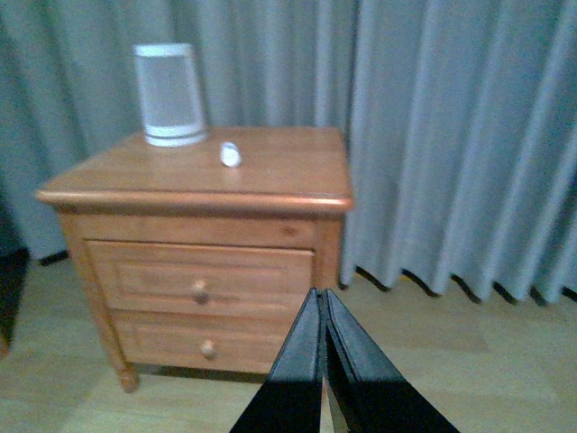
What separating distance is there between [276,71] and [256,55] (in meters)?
0.064

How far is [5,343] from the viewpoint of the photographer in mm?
899

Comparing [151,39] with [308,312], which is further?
[151,39]

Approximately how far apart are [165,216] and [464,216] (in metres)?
0.770

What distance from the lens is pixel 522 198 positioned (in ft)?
2.927

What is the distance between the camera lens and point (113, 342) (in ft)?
2.285

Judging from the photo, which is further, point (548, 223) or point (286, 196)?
point (548, 223)

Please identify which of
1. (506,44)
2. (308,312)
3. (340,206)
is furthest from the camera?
(506,44)

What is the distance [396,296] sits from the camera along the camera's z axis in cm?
105.6

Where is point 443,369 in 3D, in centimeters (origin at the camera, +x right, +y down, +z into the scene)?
(36.3, 35.0, 83.9)

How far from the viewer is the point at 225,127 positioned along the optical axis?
843 millimetres

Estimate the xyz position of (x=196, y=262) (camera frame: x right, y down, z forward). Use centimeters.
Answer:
(-15.0, 6.7, 58.5)

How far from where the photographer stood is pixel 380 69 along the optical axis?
0.799 meters

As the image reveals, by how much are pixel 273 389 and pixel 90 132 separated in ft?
3.441

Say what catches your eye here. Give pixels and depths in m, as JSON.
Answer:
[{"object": "nightstand", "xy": [280, 176], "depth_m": 0.571}, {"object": "medicine bottle", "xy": [232, 153], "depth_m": 0.612}]

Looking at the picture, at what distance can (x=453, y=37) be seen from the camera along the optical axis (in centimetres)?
76.2

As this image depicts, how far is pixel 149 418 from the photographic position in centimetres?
73.4

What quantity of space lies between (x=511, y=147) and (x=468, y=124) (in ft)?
0.394
